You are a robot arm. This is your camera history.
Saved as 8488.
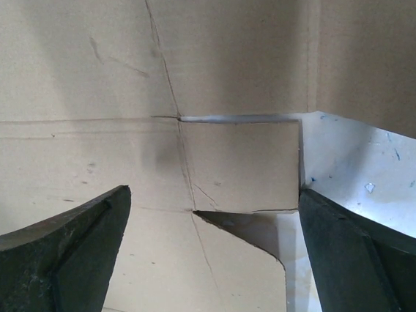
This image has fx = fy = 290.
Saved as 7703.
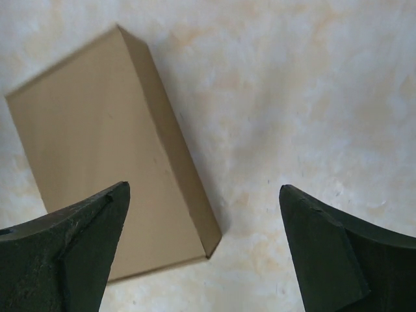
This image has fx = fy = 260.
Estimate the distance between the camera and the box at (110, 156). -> approximately 276 mm
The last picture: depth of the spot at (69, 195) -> approximately 296 mm
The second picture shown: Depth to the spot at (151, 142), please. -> approximately 262 mm
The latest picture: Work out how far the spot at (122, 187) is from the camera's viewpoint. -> approximately 141 mm
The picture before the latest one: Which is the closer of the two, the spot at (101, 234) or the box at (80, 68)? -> the spot at (101, 234)
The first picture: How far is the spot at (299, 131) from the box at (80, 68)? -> approximately 113 mm
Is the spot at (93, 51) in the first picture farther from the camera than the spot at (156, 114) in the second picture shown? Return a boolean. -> false
